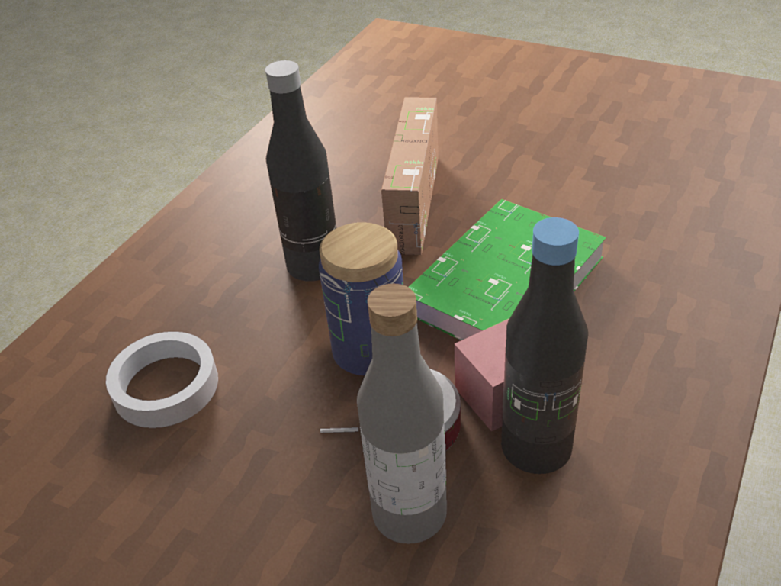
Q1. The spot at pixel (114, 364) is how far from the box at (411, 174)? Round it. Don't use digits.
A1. Thirty-five centimetres.

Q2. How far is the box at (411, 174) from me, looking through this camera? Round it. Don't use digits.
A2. Eighty-seven centimetres.

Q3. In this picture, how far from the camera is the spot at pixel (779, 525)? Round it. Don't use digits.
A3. One hundred forty-four centimetres.

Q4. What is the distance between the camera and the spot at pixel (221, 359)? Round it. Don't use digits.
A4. Eighty-one centimetres.

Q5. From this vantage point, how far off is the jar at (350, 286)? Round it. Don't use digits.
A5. Seventy centimetres.

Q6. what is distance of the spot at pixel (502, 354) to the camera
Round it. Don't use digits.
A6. Seventy-one centimetres.

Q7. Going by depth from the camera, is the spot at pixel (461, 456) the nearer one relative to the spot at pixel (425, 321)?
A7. Yes.

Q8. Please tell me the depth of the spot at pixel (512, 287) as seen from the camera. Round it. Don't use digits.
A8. Eighty-two centimetres.

